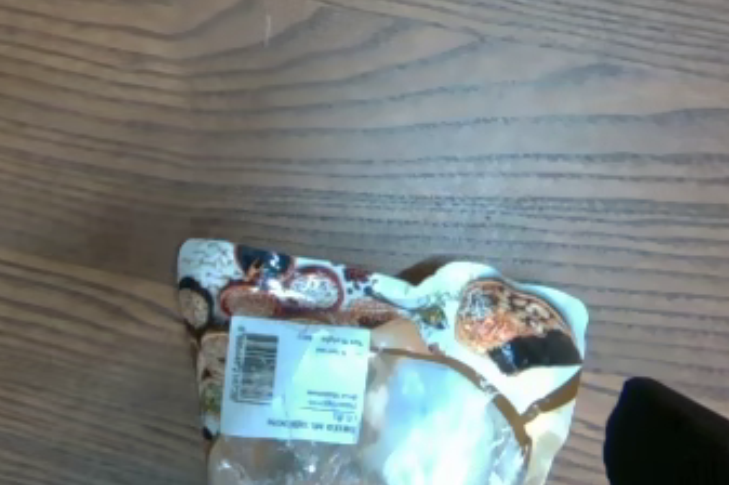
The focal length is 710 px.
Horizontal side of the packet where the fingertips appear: left
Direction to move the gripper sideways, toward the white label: right.
